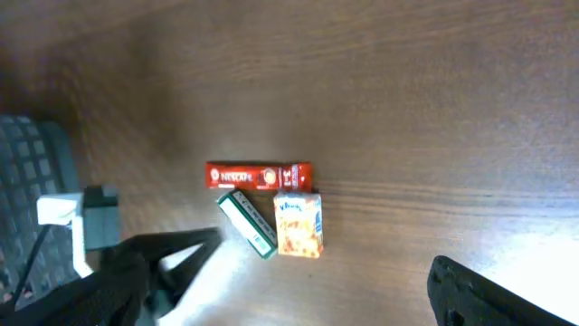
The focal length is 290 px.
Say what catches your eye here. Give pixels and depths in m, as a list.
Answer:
- orange carton (298, 225): 0.343 m

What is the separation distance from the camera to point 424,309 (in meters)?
0.33

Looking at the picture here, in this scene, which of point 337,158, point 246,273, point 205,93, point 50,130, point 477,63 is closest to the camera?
point 477,63

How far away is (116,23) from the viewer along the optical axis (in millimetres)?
429

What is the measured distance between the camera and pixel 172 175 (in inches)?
17.46

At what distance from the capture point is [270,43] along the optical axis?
341 mm

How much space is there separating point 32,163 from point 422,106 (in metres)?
0.57

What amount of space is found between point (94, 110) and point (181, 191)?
21.2 cm

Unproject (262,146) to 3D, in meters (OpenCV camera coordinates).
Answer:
(-0.030, -0.020, 0.372)

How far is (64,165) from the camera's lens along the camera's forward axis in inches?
20.39

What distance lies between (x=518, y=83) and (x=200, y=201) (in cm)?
39.7

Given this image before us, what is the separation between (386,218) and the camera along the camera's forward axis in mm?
328

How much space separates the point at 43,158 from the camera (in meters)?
0.48

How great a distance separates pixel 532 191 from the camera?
0.27 meters

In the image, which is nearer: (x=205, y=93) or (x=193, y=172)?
(x=205, y=93)

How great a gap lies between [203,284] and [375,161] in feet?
1.10

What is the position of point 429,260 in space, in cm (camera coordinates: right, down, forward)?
(15.6, 10.7, 31.9)

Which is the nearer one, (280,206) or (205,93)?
(280,206)
